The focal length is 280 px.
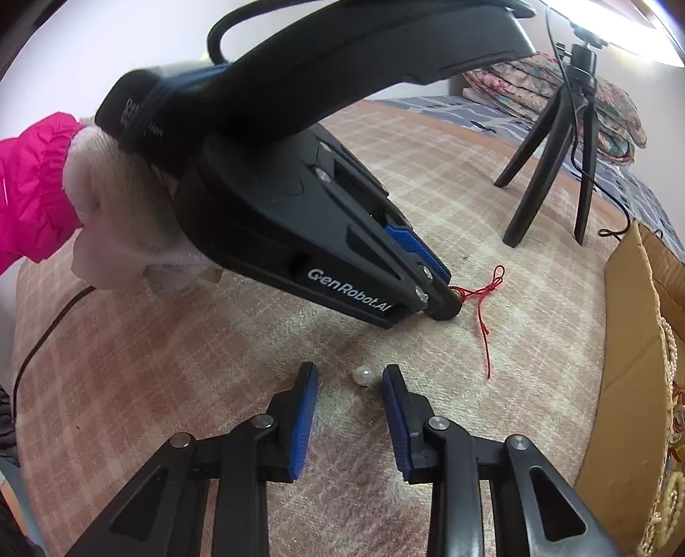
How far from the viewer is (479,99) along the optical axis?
78.5cm

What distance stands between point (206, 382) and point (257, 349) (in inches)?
1.29

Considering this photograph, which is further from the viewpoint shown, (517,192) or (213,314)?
(517,192)

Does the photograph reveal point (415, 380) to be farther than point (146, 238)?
Yes

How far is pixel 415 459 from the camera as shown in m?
0.060

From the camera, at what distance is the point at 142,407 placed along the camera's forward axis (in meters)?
0.108

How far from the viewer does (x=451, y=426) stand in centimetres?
6.8

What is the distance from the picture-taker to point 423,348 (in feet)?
0.435

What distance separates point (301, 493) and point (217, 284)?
0.433 ft

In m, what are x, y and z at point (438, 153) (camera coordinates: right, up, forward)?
(0.121, 0.160, 0.309)

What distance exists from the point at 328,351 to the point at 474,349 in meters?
0.077

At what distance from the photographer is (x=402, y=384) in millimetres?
97

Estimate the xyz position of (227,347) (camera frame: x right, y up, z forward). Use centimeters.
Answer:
(-6.2, -3.6, 13.5)

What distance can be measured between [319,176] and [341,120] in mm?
387

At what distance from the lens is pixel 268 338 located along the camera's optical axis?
0.138 meters

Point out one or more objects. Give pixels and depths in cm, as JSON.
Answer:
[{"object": "pearl earring", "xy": [362, 375], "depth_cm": 12.0}]

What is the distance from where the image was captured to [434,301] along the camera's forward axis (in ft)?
0.397

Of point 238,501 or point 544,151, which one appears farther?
point 544,151
